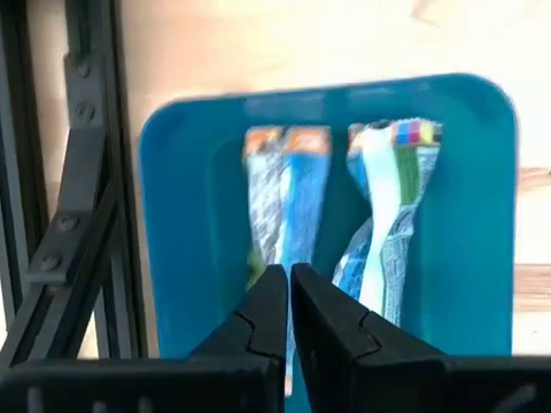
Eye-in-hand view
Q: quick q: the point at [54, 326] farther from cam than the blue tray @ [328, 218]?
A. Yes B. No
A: B. No
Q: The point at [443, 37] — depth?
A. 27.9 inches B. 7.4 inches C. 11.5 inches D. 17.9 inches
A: B. 7.4 inches
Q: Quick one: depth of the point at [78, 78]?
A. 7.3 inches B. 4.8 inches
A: A. 7.3 inches
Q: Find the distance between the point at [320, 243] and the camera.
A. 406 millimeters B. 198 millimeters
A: B. 198 millimeters
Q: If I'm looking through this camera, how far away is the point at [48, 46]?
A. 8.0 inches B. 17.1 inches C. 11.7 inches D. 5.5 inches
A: A. 8.0 inches
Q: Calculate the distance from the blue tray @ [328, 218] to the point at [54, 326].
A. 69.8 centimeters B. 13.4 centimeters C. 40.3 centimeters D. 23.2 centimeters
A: B. 13.4 centimeters
